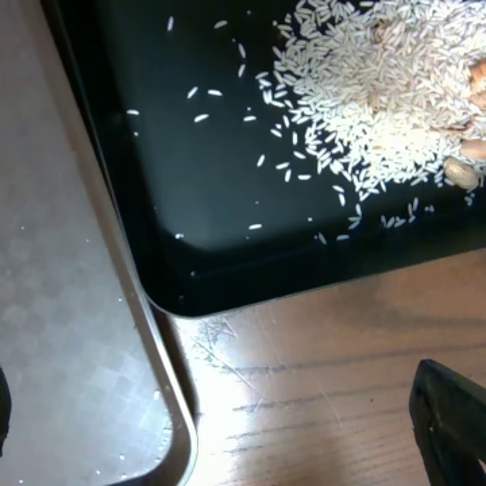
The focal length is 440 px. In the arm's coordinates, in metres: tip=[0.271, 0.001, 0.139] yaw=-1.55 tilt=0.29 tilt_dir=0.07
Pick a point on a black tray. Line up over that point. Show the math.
Black tray: pixel (195, 191)
Spot straight below the gripper: (206, 267)
Gap right in the picture: about -0.006 m
Gap up in the picture: about 0.041 m
Picture right, in the arm's axes = (cos(yaw), sin(yaw)) = (cos(-1.55), sin(-1.55)) = (0.021, -1.000)
Picture up, in the arm's axes = (-sin(yaw), cos(yaw)) = (1.000, 0.021)
Move = gap right * picture right + gap up * picture up = -0.006 * (0.021, -1.000) + 0.041 * (1.000, 0.021) = (0.041, 0.007) m
New position = tip + move = (0.271, 0.001) + (0.041, 0.007) = (0.312, 0.008) m
Distance to move = sqrt(0.041^2 + 0.007^2) = 0.042 m
Lined up before the move (within 0.02 m)? 0.042 >= 0.02, so no
